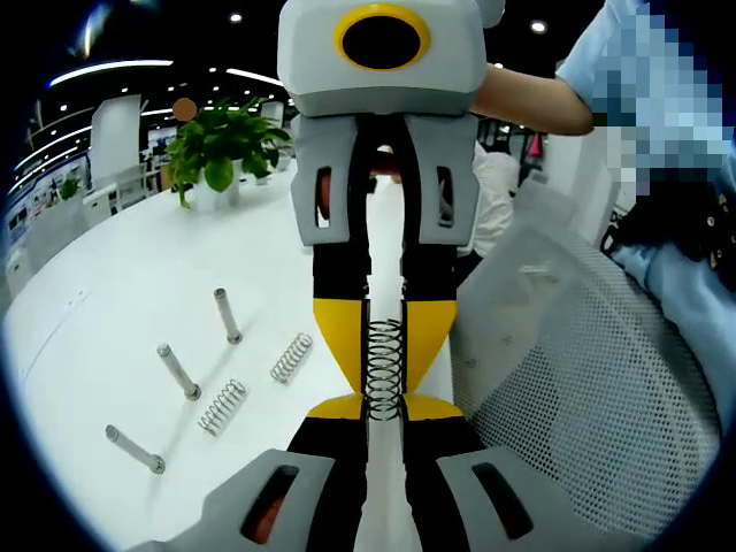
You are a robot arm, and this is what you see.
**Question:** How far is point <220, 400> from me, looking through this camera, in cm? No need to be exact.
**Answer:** 15 cm.

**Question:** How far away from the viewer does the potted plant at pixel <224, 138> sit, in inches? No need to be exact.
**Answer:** 16 in.

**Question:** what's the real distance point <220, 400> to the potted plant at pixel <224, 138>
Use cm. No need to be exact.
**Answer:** 54 cm.

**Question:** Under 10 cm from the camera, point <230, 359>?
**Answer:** Nope.

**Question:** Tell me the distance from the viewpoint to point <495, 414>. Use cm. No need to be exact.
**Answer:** 18 cm.

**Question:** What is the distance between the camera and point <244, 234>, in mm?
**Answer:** 423 mm.

